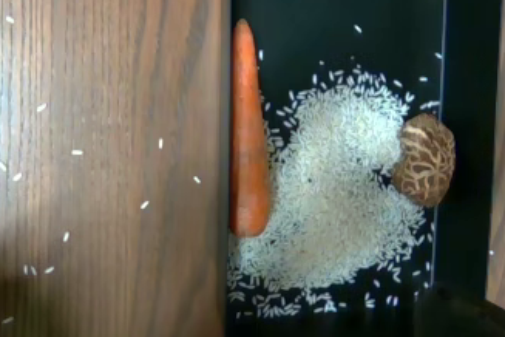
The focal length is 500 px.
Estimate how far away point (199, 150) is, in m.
0.33
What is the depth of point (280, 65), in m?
0.33
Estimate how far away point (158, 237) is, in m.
0.33
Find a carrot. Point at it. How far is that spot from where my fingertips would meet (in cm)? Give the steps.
Where the fingertips would meet: pixel (176, 312), depth ~ 9.5 cm
Carrot: pixel (250, 181), depth ~ 30.9 cm
Ahead = object depth - fingertip depth = 30.9 - 9.5 = 21.4 cm
Right of the fingertips ~ 4.3 cm
Down from the fingertips ~ -0.5 cm
Straight-line distance = sqrt(ahead**2 + right**2 + down**2) = sqrt(21.4**2 + 4.3**2 + (-0.5)**2) = 21.8 cm
